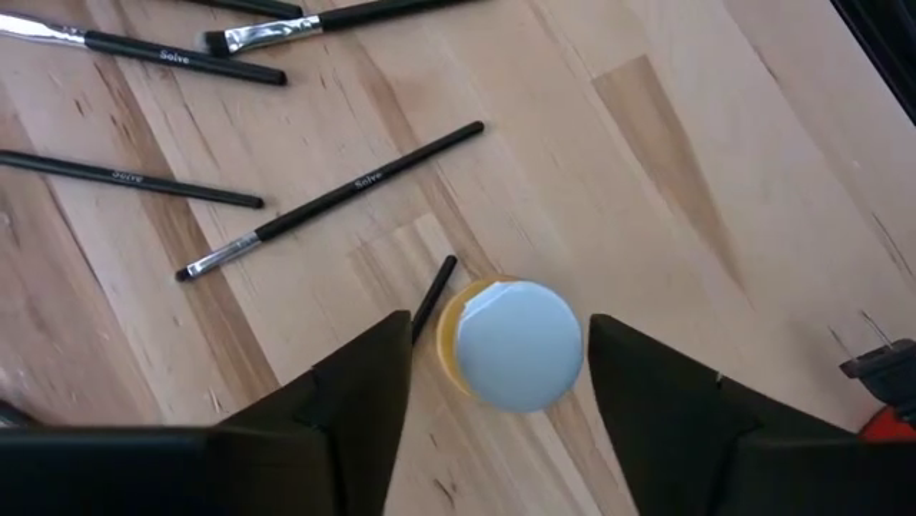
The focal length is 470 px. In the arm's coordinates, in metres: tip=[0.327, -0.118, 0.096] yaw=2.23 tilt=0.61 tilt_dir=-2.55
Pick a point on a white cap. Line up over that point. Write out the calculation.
White cap: at (517, 344)
Spot straight below the gripper: (503, 342)
Error right in the image ≈ 0.001 m
Error up in the image ≈ -0.002 m
Image right, in the arm's axes = (cos(yaw), sin(yaw)) = (cos(2.23), sin(2.23)) = (-0.612, 0.790)
Image up, in the arm's axes = (-sin(yaw), cos(yaw)) = (-0.790, -0.612)
Move = error right × image right + error up × image up = 0.001 × (-0.612, 0.790) + (-0.002) × (-0.790, -0.612) = (0.001, 0.002) m
Target = tip + move = (0.327, -0.118) + (0.001, 0.002) = (0.328, -0.116) m
Length of the move = √(0.001² + 0.002²) = 0.002 m
Already lined up (within 0.02 m)? 0.002 < 0.02, so yes
